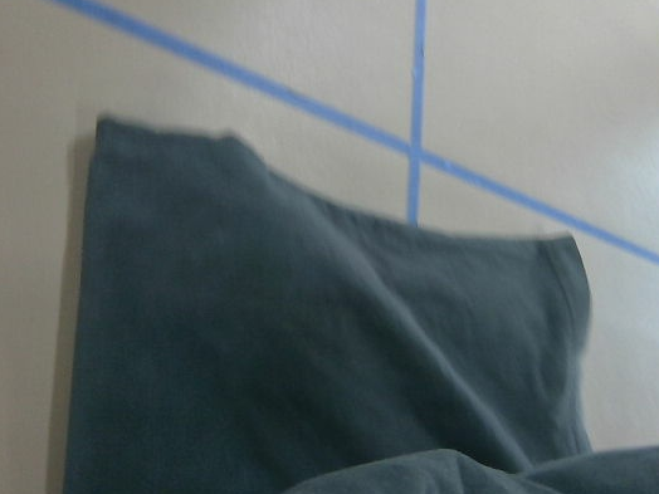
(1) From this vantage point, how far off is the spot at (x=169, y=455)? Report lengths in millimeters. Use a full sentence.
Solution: The depth of the spot at (x=169, y=455) is 269 mm.
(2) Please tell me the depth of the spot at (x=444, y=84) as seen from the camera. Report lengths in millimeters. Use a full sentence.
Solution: Measured from the camera, the spot at (x=444, y=84) is 437 mm away.
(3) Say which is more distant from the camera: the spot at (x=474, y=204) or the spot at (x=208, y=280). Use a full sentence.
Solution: From the camera's viewpoint, the farther of the spot at (x=474, y=204) and the spot at (x=208, y=280) is the spot at (x=474, y=204).
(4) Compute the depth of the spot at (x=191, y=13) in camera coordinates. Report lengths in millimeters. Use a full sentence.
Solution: Along the camera's viewing axis, the spot at (x=191, y=13) is 328 mm out.
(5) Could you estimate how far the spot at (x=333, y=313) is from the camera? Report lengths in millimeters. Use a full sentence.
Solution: Measured from the camera, the spot at (x=333, y=313) is 332 mm away.
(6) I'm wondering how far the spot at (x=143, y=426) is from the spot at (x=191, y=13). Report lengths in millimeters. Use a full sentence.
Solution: The spot at (x=191, y=13) and the spot at (x=143, y=426) sit about 219 mm from each other.
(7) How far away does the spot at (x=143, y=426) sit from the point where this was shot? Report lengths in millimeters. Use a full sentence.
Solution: From where the picture was taken, the spot at (x=143, y=426) is about 266 mm away.
